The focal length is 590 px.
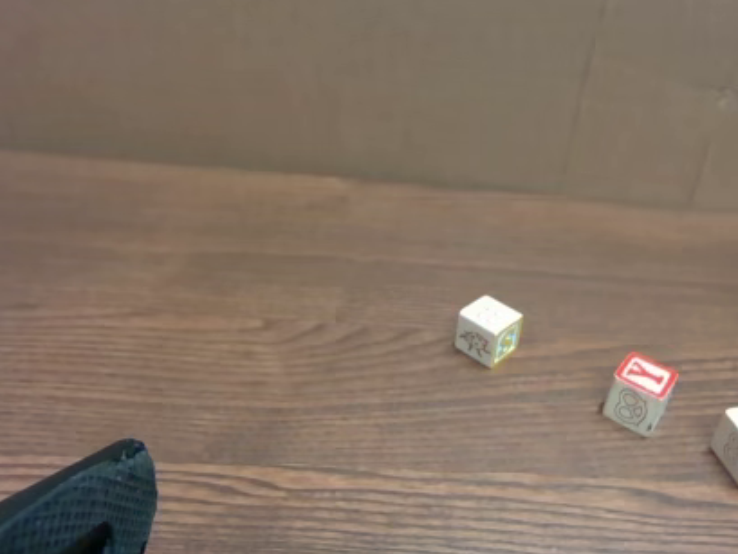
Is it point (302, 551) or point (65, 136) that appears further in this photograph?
point (65, 136)

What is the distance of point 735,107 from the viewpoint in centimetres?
54.8

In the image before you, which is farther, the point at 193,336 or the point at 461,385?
the point at 193,336

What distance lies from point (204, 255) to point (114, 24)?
275mm

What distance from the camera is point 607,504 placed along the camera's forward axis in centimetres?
28.0

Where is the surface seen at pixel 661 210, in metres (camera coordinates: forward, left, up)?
(0.598, -0.317, 0.072)

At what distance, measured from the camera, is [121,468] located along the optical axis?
0.297ft

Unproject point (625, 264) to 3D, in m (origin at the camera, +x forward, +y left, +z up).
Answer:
(0.491, -0.225, 0.011)

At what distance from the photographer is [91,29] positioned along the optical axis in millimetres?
596

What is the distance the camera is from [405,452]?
310 mm

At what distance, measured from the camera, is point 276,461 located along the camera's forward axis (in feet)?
1.001

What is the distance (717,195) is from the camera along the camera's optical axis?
59.8 centimetres

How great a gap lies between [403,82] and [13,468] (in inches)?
17.51

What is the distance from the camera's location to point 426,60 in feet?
1.859

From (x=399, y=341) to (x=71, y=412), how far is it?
7.37 inches

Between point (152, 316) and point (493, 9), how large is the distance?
39.8cm

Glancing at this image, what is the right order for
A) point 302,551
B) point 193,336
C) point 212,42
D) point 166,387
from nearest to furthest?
1. point 302,551
2. point 166,387
3. point 193,336
4. point 212,42

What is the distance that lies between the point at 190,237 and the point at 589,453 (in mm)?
355

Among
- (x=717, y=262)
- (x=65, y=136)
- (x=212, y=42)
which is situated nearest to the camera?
(x=717, y=262)

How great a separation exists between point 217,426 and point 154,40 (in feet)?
1.402

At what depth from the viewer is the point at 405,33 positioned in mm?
557

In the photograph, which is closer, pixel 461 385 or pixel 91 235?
pixel 461 385

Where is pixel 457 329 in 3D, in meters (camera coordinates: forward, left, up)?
(0.376, -0.058, -0.034)
